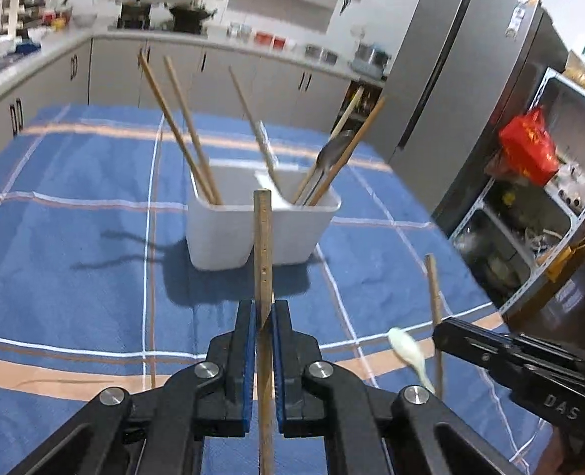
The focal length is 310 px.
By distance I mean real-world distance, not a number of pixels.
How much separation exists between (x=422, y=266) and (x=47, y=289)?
512mm

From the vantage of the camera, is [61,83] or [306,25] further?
[306,25]

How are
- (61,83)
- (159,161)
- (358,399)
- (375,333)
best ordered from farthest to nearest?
1. (61,83)
2. (159,161)
3. (375,333)
4. (358,399)

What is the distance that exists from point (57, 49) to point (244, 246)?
1.494m

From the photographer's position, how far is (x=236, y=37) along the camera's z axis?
2.067 metres

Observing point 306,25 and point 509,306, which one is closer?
point 509,306

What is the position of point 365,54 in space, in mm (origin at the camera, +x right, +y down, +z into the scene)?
(661, -1549, 2239)

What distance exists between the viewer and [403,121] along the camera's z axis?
5.840 feet

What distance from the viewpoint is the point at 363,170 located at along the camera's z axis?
2.176ft

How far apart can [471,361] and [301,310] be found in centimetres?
20.4

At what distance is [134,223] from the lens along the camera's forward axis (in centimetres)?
33.5

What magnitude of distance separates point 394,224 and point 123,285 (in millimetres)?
447

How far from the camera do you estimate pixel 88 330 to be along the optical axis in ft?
0.730

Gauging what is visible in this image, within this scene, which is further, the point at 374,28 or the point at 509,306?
the point at 374,28

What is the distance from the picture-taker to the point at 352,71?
7.603 ft

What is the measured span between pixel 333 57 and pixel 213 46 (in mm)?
1126

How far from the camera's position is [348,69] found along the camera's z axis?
2343mm

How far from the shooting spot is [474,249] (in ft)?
5.594

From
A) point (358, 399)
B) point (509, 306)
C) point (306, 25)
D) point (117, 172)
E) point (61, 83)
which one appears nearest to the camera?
point (358, 399)

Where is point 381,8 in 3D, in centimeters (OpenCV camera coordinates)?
(92.5, -218.2, 227.4)

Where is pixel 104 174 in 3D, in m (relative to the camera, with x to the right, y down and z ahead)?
(-0.270, -0.091, 0.377)

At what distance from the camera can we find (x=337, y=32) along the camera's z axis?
7.782ft

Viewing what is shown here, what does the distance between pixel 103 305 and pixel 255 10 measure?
2661 millimetres
